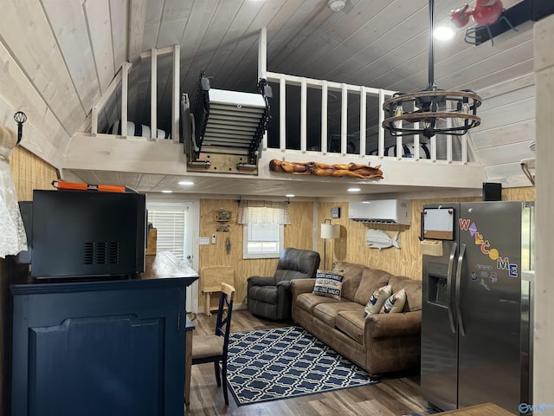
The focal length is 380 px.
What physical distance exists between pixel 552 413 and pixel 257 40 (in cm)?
318

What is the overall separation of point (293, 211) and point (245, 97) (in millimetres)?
4488

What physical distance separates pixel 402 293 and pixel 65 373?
137 inches

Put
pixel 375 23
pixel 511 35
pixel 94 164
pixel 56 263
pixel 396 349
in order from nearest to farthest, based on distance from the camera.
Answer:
pixel 511 35 < pixel 56 263 < pixel 94 164 < pixel 375 23 < pixel 396 349

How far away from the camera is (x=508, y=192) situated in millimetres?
3693

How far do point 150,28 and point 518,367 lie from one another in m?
3.36

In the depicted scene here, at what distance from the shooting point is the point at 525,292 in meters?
2.65

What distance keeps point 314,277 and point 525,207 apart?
12.3ft

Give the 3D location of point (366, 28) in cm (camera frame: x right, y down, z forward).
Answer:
(75, -150, 319)

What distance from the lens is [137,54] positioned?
8.73ft

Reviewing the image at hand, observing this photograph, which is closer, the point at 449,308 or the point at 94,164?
the point at 94,164

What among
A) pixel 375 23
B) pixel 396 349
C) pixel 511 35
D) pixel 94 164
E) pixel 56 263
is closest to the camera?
pixel 511 35

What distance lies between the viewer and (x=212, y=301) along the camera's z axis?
20.6 ft

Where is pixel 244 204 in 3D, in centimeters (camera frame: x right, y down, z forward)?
(-55, -7, 651)

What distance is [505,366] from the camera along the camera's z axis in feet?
9.04

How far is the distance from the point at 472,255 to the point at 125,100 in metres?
2.82

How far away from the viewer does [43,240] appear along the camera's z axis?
1354 mm

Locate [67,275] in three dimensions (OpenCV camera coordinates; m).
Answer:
(-0.75, 0.24, 1.37)

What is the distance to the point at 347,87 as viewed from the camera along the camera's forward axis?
336cm

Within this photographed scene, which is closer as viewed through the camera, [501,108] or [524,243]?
[524,243]

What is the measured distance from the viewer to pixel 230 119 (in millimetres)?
2607

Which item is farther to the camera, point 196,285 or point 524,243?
point 196,285

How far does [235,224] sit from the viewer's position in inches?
257
